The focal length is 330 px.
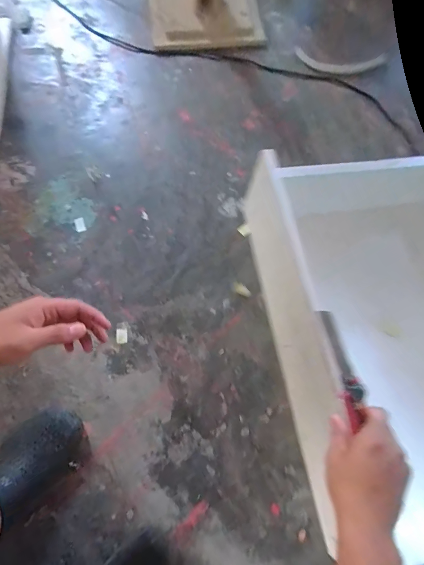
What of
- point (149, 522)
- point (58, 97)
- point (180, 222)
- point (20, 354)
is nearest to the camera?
point (20, 354)

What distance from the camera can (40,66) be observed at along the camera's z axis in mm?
935

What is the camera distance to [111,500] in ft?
1.867

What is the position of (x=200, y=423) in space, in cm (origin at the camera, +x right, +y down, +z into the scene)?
(-2.2, 26.4, 61.1)

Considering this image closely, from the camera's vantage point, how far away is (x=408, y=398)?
0.781m

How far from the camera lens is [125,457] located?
23.24 inches

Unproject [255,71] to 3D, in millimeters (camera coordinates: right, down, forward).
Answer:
(119, -585, 903)

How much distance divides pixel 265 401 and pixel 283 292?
0.214 metres

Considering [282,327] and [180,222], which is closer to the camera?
[282,327]

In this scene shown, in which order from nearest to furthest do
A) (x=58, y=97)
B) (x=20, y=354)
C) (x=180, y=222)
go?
(x=20, y=354)
(x=180, y=222)
(x=58, y=97)

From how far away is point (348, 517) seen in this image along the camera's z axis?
34.2 centimetres

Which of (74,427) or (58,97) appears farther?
(58,97)

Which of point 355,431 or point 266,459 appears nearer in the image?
point 355,431

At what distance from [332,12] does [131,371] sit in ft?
3.753

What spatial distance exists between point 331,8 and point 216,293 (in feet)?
3.097

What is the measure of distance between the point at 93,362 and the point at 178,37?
2.862ft

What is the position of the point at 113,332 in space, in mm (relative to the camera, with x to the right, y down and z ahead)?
(-200, 101, 660)

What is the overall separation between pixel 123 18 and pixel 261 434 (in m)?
1.240

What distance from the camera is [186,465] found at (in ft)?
1.918

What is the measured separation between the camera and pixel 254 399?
62.5 centimetres

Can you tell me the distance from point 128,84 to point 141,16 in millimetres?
336

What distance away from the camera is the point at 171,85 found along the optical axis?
875 mm

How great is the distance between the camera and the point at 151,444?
0.597 metres
